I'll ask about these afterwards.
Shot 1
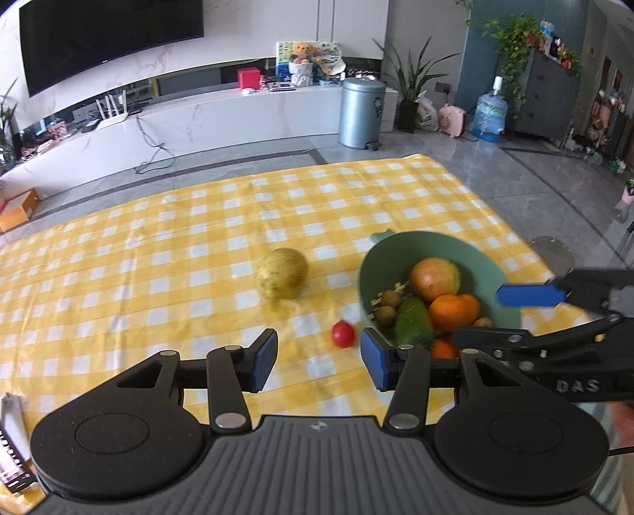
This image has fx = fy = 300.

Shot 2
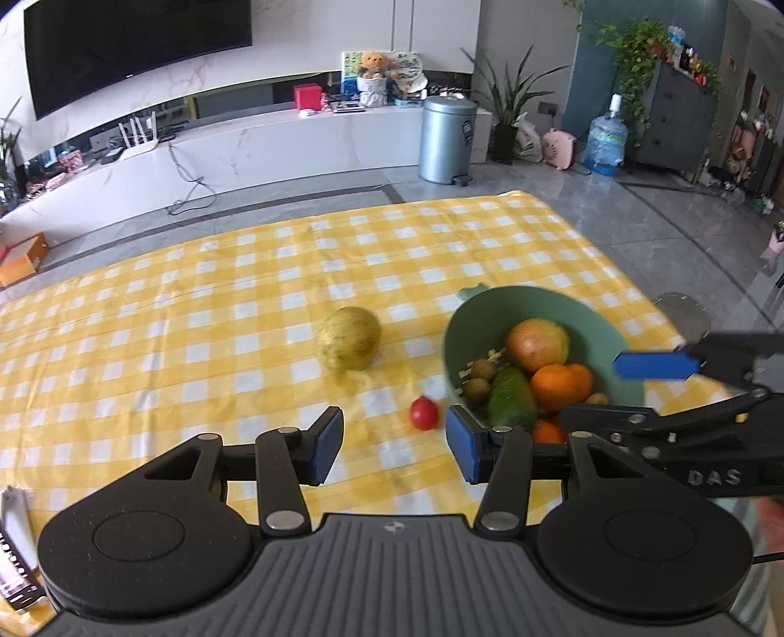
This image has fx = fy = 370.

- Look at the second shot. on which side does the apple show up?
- Right
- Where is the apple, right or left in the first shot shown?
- Right
